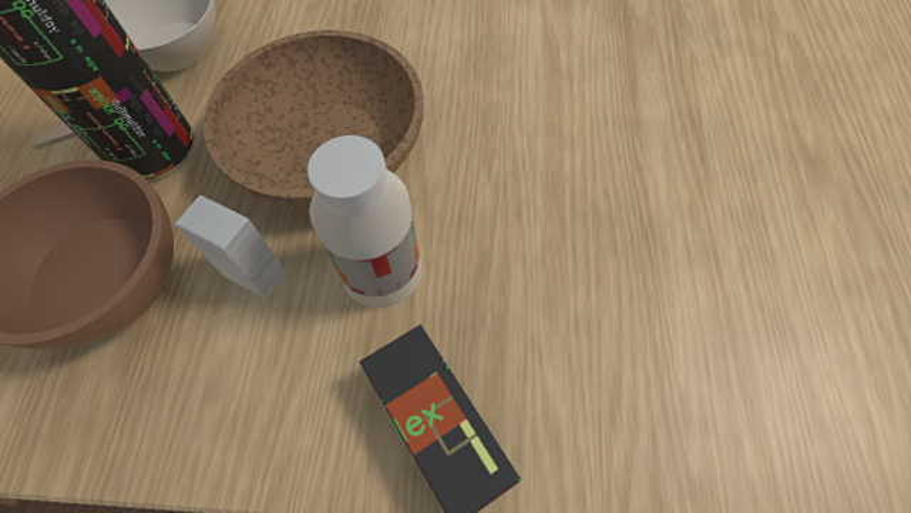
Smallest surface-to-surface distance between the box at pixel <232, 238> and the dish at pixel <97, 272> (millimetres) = 19 mm
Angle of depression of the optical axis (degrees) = 63°
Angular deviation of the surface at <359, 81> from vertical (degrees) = 48°
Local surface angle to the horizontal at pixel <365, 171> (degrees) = 0°
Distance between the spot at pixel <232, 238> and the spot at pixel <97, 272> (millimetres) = 114 mm
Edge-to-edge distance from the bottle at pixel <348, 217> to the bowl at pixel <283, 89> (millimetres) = 10 mm
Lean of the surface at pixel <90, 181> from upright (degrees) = 12°
